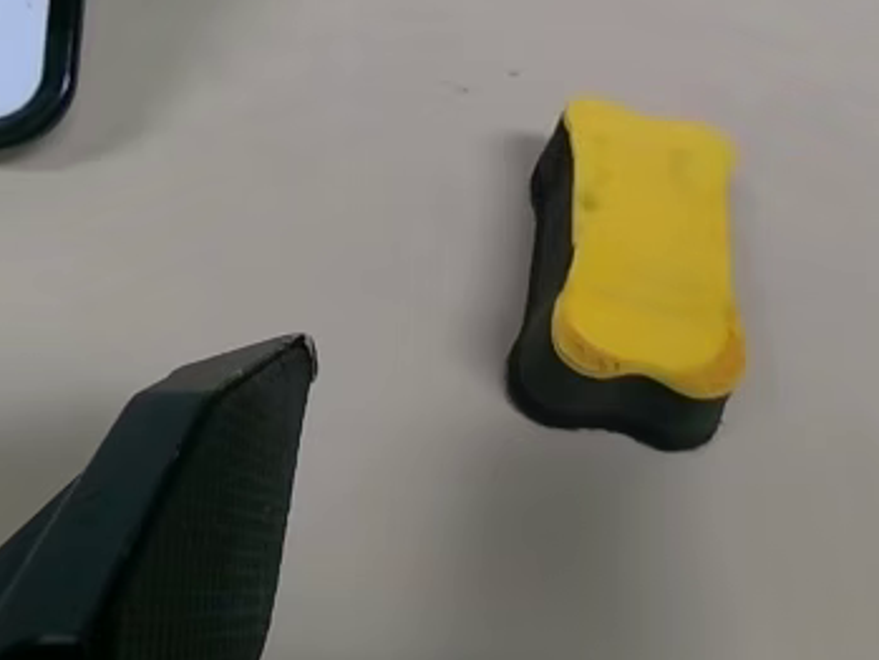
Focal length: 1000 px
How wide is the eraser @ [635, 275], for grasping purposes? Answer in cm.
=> I'd estimate 3.1 cm.
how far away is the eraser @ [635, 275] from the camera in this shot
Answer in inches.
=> Close to 5.7 in.
